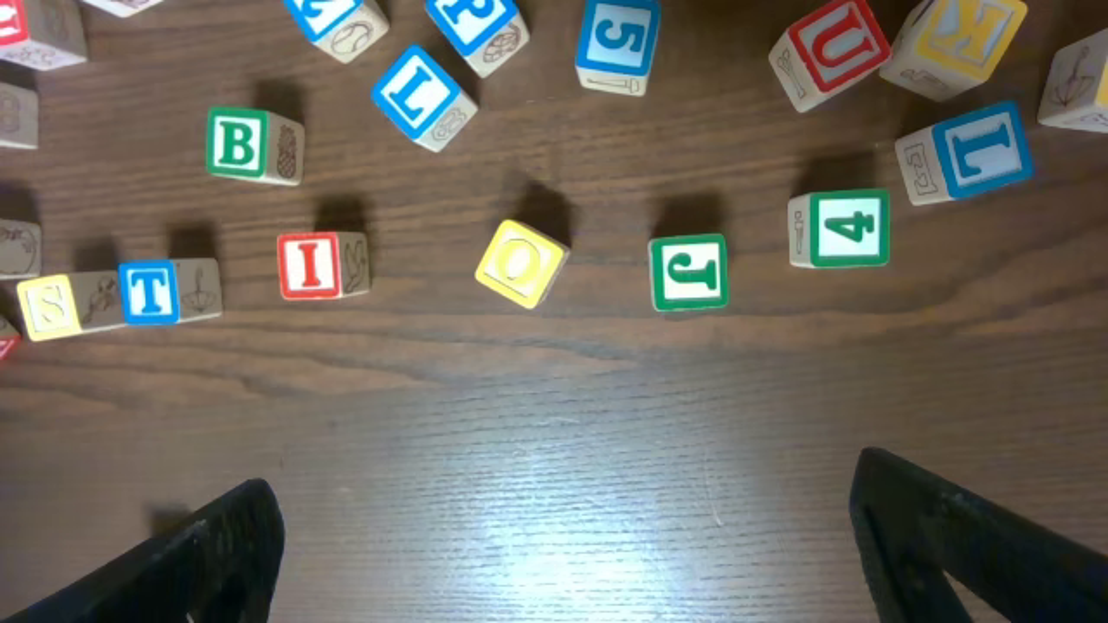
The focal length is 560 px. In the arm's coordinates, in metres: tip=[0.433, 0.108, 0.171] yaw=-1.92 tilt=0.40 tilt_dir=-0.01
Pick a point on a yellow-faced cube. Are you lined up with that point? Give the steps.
Yellow-faced cube: pixel (525, 256)
Going straight down, the gripper lands at: (601, 362)
Error right in the picture ~ -0.031 m
Error up in the picture ~ 0.049 m
Picture right, in the arm's axes = (cos(yaw), sin(yaw)) = (cos(-1.92), sin(-1.92)) = (-0.342, -0.940)
Picture up, in the arm's axes = (-sin(yaw), cos(yaw)) = (0.940, -0.342)
Move = error right * picture right + error up * picture up = -0.031 * (-0.342, -0.940) + 0.049 * (0.940, -0.342) = (0.057, 0.012) m
Target = tip + move = (0.433, 0.108) + (0.057, 0.012) = (0.490, 0.120) m
Length of the move = sqrt(0.057**2 + 0.012**2) = 0.058 m
Lined up (within 0.02 m)? 0.058 >= 0.02, so no
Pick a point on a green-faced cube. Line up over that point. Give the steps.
Green-faced cube: pixel (840, 224)
Going straight down, the gripper lands at: (601, 362)
Error right in the picture ~ 0.095 m
Error up in the picture ~ 0.063 m
Picture right, in the arm's axes = (cos(yaw), sin(yaw)) = (cos(-1.92), sin(-1.92)) = (-0.342, -0.940)
Picture up, in the arm's axes = (-sin(yaw), cos(yaw)) = (0.940, -0.342)
Move = error right * picture right + error up * picture up = 0.095 * (-0.342, -0.940) + 0.063 * (0.940, -0.342) = (0.027, -0.111) m
Target = tip + move = (0.433, 0.108) + (0.027, -0.111) = (0.460, -0.003) m
Length of the move = sqrt(0.027**2 + (-0.111)**2) = 0.114 m
Lined up before the move (within 0.02 m)? 0.114 >= 0.02, so no
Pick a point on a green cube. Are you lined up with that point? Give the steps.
Green cube: pixel (255, 141)
Going straight down, the gripper lands at: (601, 362)
Error right in the picture ~ -0.154 m
Error up in the picture ~ 0.100 m
Picture right, in the arm's axes = (cos(yaw), sin(yaw)) = (cos(-1.92), sin(-1.92)) = (-0.342, -0.940)
Picture up, in the arm's axes = (-sin(yaw), cos(yaw)) = (0.940, -0.342)
Move = error right * picture right + error up * picture up = -0.154 * (-0.342, -0.940) + 0.100 * (0.940, -0.342) = (0.147, 0.111) m
Target = tip + move = (0.433, 0.108) + (0.147, 0.111) = (0.580, 0.219) m
Length of the move = sqrt(0.147**2 + 0.111**2) = 0.184 m
Lined up (within 0.02 m)? 0.184 >= 0.02, so no
